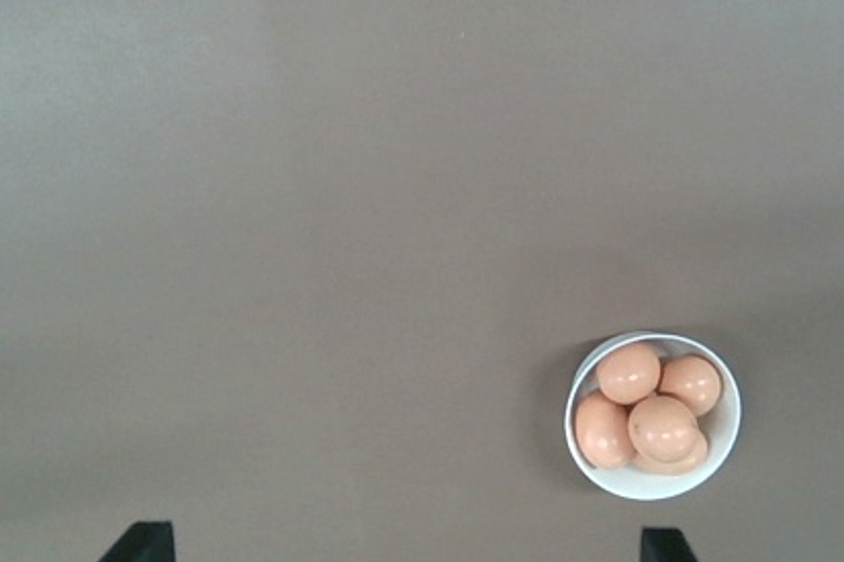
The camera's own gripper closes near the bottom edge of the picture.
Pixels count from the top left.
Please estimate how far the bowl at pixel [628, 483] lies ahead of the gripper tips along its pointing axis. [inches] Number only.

14.0

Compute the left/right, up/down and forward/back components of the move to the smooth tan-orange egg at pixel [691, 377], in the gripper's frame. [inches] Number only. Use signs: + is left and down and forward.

-6.4, 2.4, 13.9

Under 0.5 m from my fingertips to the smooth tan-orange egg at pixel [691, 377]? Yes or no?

Yes

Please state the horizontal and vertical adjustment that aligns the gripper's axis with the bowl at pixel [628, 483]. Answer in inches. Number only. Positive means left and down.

-4.9, 5.3

